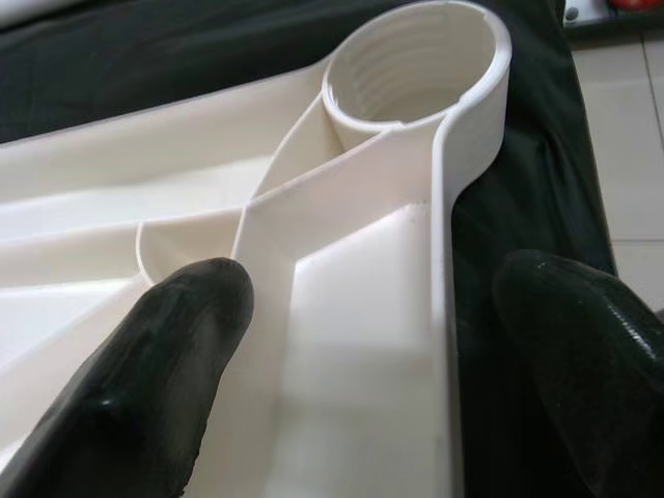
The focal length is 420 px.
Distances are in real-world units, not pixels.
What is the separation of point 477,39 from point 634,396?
10.6 cm

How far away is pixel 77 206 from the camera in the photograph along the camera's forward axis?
0.196 m

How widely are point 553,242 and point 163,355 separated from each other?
10.4 cm

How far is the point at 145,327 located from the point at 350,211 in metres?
0.078

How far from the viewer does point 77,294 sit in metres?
0.160

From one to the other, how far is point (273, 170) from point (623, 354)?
0.111m

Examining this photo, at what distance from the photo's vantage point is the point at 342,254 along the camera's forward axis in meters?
0.134

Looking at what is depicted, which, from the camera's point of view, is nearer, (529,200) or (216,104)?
(529,200)

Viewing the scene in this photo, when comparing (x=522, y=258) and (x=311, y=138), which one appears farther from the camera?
(x=311, y=138)

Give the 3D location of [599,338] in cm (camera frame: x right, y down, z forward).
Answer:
(4.1, 1.4, 6.5)

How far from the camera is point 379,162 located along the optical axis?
12.2cm

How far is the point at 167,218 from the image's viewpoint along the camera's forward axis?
0.147 meters

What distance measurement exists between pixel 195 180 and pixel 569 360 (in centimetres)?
15.1

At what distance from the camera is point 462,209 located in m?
0.132

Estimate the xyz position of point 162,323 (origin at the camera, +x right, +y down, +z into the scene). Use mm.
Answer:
(-27, 12, 66)

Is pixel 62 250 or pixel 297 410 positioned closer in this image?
pixel 297 410

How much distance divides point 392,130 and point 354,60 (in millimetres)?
36

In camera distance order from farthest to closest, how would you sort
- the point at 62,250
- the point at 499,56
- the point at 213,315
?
the point at 62,250
the point at 499,56
the point at 213,315

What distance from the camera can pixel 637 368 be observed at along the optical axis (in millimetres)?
58

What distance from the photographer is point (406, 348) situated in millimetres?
110

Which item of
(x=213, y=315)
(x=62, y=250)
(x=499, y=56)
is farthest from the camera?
(x=62, y=250)

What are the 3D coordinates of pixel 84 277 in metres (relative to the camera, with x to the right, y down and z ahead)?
(-0.096, 0.011, 0.161)

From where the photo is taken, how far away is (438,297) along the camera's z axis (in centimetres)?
9.3
